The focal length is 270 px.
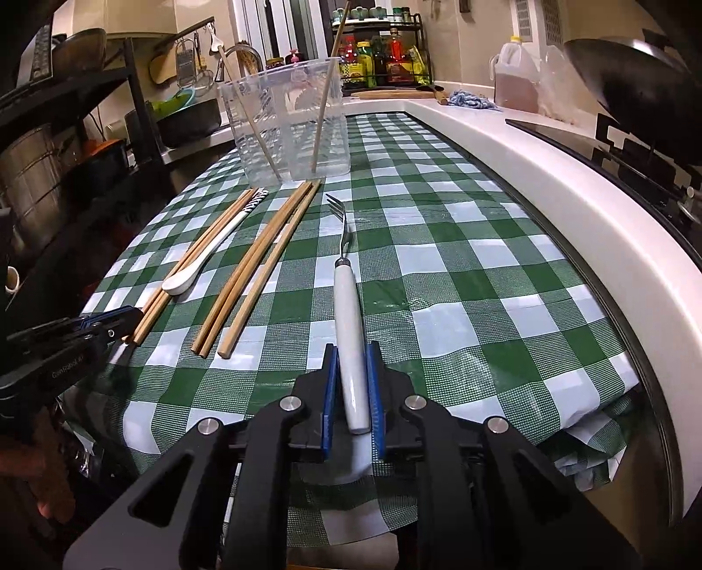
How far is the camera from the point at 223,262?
20.6 centimetres

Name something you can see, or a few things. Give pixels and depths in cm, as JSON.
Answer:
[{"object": "fork", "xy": [349, 307], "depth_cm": 14.3}]

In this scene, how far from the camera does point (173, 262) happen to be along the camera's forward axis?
226mm

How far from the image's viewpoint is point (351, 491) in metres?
0.085

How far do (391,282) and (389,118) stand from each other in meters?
0.641

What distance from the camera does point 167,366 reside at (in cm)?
13.4

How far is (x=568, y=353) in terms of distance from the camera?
108 millimetres

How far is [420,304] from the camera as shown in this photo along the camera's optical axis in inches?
5.94

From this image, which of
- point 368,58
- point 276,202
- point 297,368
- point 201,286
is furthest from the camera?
point 368,58

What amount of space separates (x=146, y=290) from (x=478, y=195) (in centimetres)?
33.6

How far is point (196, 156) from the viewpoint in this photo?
2.319 feet

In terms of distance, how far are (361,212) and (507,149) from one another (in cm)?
16.4

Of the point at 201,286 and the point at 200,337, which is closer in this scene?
the point at 200,337

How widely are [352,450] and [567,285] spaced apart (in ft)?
0.562

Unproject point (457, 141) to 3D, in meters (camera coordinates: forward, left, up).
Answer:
(0.335, -0.158, 0.215)

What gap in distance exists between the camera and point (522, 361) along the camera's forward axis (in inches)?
4.37

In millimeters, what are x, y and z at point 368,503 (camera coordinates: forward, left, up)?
(82, -7, -87)

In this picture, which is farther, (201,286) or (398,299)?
(201,286)
